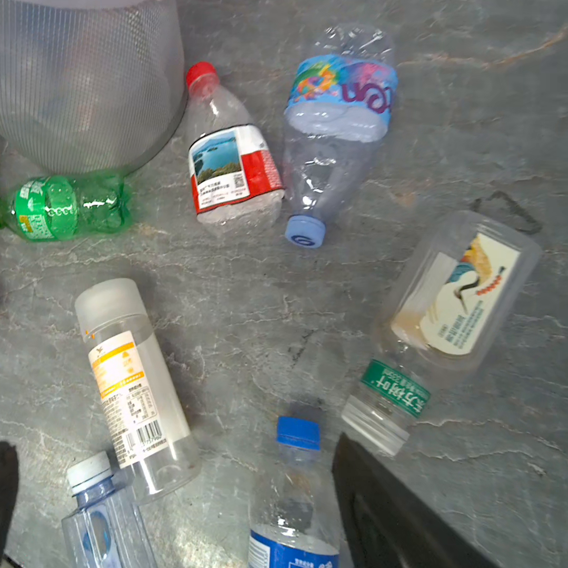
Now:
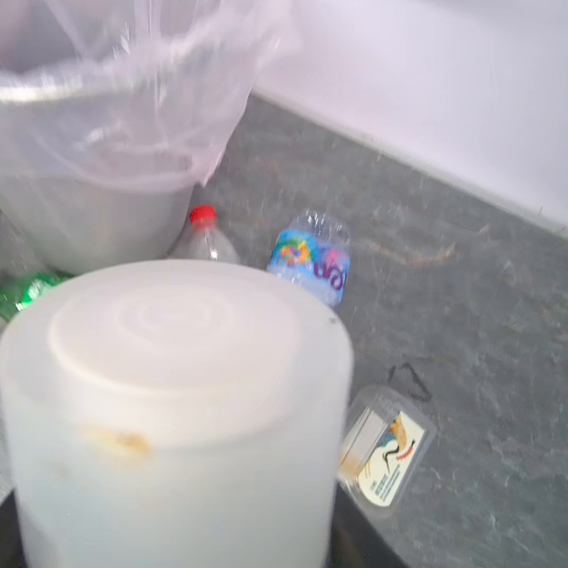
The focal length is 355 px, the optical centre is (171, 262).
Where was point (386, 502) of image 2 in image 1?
[465, 349]
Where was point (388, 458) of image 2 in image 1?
[463, 294]
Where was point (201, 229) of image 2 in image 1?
[199, 89]
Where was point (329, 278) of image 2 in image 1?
[365, 99]
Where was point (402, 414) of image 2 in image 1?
[481, 236]
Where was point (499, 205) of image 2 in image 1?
out of view
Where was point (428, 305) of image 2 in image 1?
[529, 111]
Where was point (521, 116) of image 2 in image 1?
out of view
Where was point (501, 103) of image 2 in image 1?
out of view
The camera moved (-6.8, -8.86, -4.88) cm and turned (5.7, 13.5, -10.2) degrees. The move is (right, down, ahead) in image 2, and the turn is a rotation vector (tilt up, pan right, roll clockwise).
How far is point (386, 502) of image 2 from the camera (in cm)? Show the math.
In image 1: (465, 349)
Lens distortion: small, but non-square pixels can throw off triangulation
Depth ≈ 30.4 cm
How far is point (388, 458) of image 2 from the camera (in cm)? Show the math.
In image 1: (463, 294)
Lens distortion: small, but non-square pixels can throw off triangulation
Depth ≈ 31.4 cm
